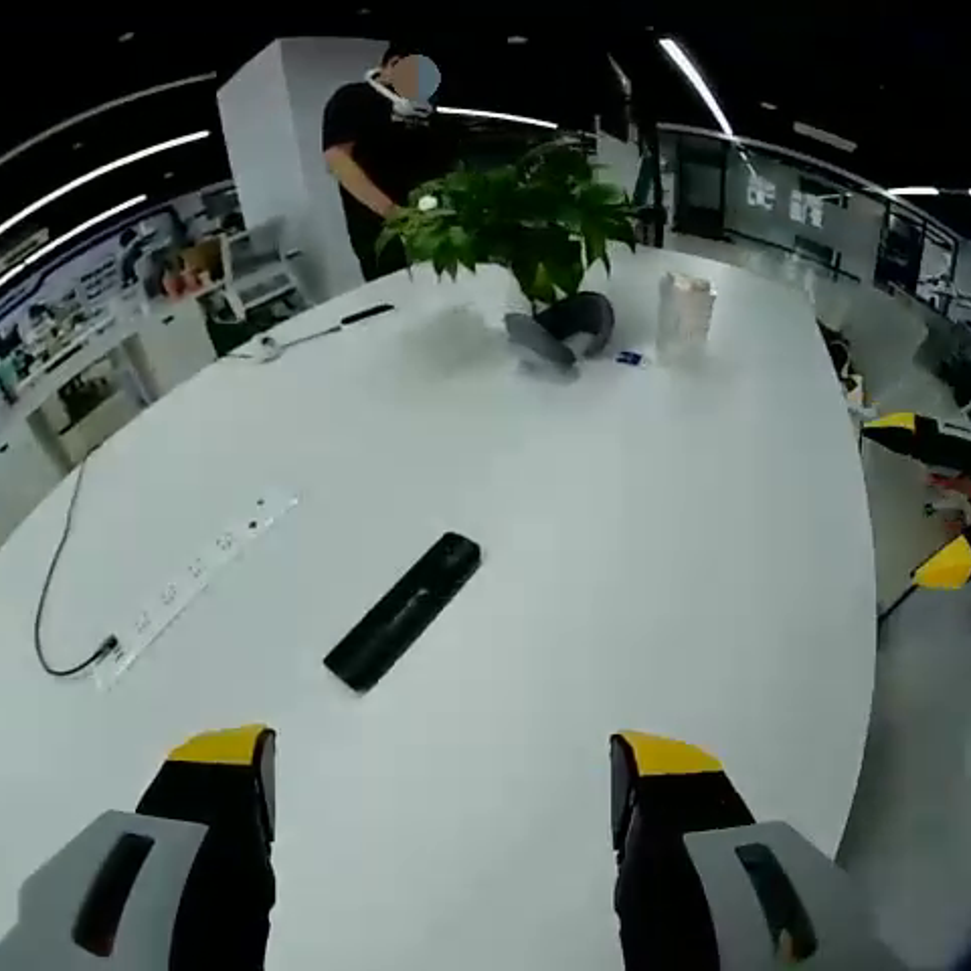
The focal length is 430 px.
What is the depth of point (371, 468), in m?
0.453
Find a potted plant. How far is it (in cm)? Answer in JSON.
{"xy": [537, 217], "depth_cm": 45.1}
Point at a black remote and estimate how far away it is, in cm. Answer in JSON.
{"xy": [411, 605], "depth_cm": 31.9}
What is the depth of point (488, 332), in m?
0.668
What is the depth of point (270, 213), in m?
2.235
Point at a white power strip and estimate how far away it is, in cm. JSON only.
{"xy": [195, 575], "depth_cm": 38.1}
